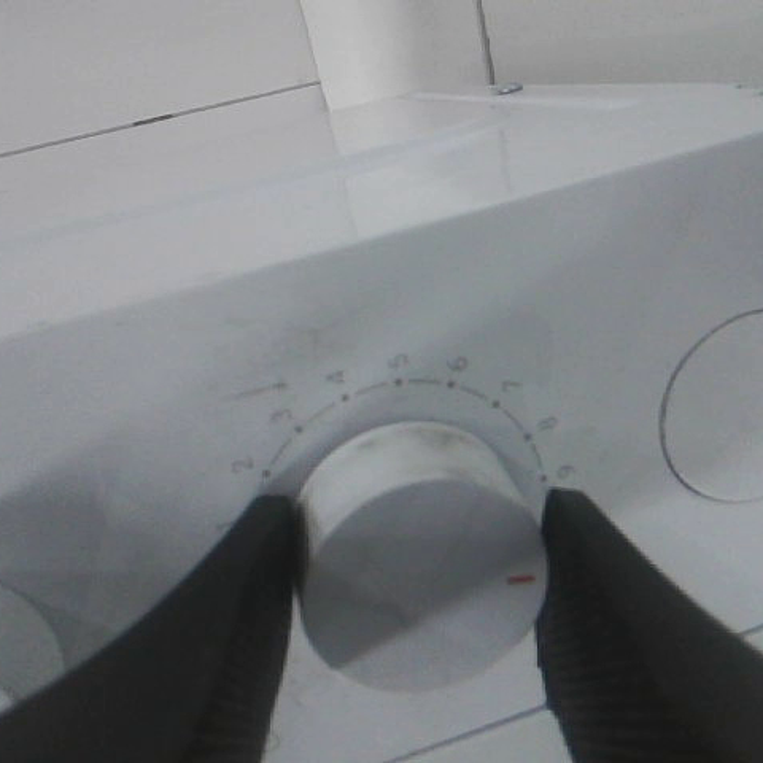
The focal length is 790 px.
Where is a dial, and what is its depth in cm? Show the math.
Location: (412, 557)
Opposite edges: (422, 422), (422, 690)
Apparent size = 690 − 422 = 268 px
True size ≈ 3.9 cm
Distance from the camera = focal length × true size / apparent size = 790 × 3.9 / 268 = 11.5 cm
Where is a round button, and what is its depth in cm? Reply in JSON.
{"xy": [754, 406], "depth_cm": 13.5}
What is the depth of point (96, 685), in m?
0.070
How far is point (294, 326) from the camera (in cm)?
11.5
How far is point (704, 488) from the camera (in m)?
0.139
